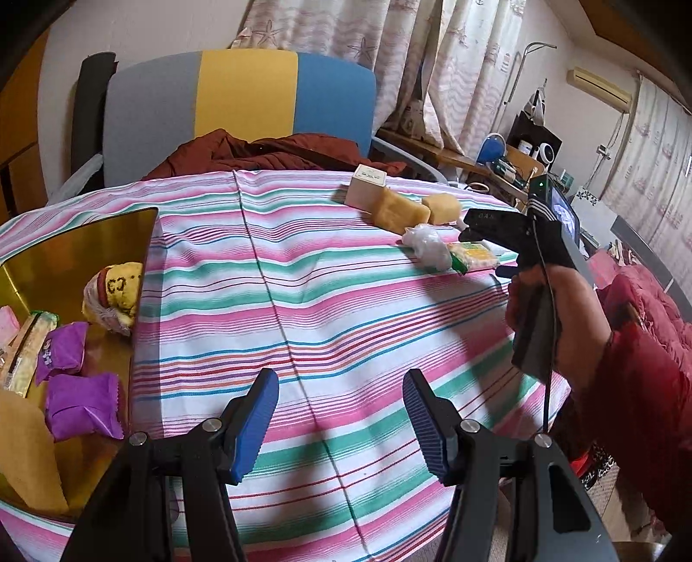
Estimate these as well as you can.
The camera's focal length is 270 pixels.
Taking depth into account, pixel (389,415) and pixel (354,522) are 0.08 metres apart.
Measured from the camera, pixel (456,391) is 0.19 metres away.
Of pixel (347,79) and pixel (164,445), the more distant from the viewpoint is pixel (347,79).
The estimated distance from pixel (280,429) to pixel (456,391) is 0.14 metres.
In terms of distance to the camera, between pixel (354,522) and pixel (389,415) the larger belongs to pixel (389,415).
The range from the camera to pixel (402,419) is 0.17 metres.
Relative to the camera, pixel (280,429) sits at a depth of 0.15 metres.
